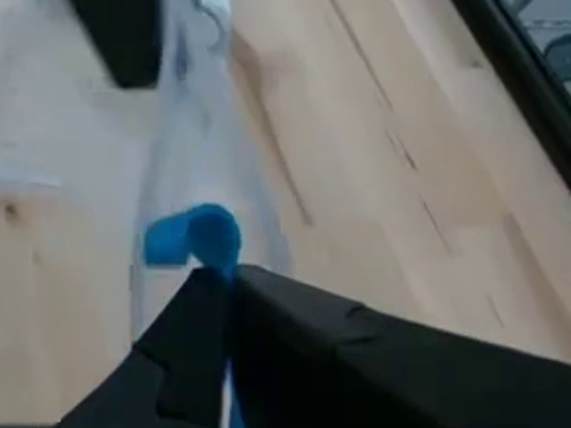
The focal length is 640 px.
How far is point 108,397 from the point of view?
0.06 meters

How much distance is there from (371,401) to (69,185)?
23.7 centimetres

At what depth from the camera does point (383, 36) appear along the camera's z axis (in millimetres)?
411

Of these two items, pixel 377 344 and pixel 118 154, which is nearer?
pixel 377 344

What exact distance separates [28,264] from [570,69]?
176.7cm

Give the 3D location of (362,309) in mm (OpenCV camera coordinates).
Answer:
(9, 12, 83)

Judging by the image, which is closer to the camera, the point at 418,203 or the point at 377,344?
the point at 377,344

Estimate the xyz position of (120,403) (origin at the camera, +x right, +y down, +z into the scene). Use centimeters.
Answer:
(-1.6, 1.8, 6.0)

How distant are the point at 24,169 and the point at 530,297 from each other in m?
0.26

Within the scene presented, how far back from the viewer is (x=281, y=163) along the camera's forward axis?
32.7cm

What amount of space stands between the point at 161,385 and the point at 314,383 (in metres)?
0.02

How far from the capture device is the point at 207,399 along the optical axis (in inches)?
2.47

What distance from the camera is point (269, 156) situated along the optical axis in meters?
0.33

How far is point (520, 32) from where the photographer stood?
1.443 feet

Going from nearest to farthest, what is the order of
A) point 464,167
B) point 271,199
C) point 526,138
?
1. point 271,199
2. point 464,167
3. point 526,138

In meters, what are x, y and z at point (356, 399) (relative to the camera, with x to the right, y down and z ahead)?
(0.006, 0.017, 0.060)

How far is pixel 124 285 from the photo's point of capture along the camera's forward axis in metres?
0.26

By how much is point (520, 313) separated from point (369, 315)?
290 millimetres

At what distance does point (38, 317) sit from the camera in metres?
0.24

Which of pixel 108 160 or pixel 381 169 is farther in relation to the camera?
pixel 381 169

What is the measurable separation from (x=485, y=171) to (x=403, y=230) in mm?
79

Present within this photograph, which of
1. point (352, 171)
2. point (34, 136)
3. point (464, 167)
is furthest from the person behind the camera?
point (464, 167)

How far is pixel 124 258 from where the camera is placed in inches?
10.45
